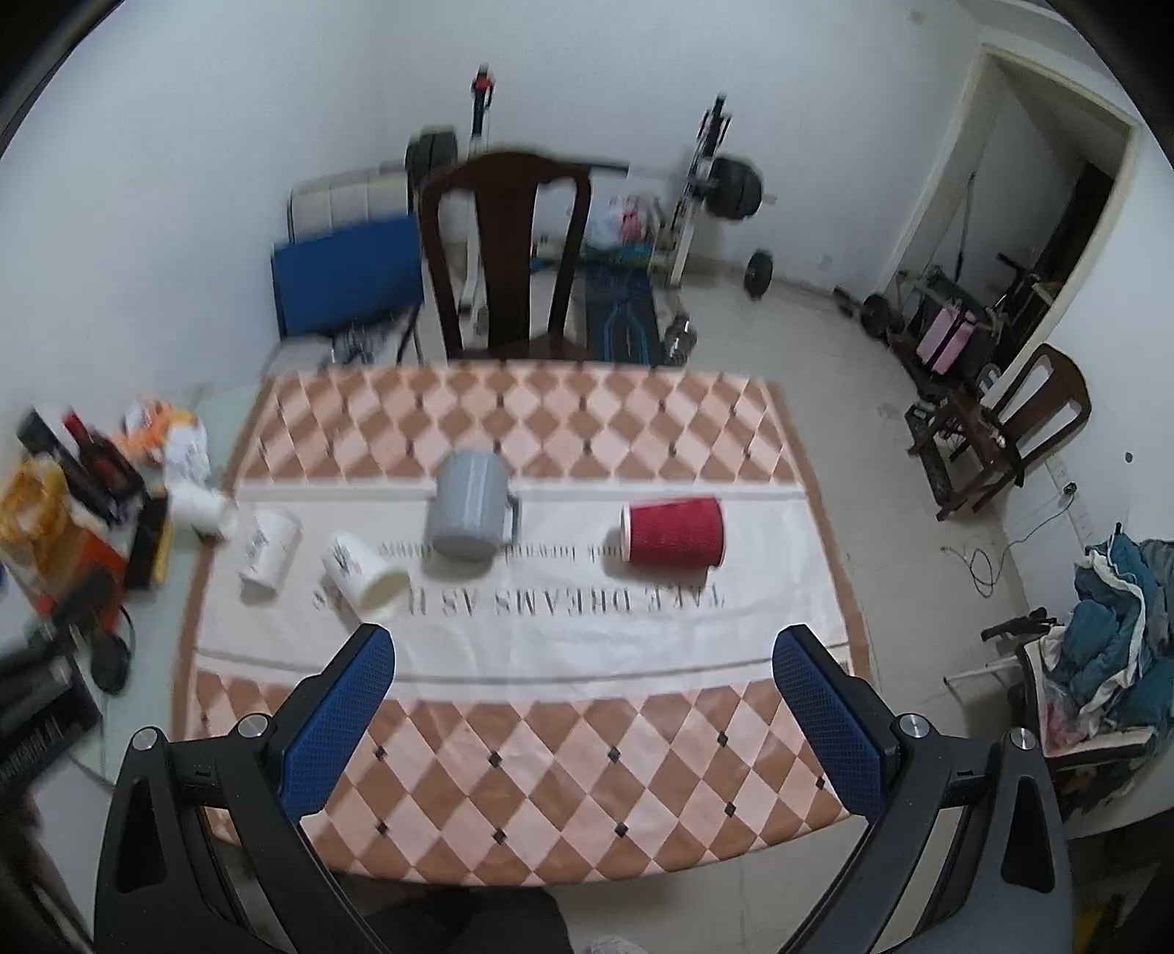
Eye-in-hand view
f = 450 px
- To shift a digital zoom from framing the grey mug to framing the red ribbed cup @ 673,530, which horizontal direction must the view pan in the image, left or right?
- Right
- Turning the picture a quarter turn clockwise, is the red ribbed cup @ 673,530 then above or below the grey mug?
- Below
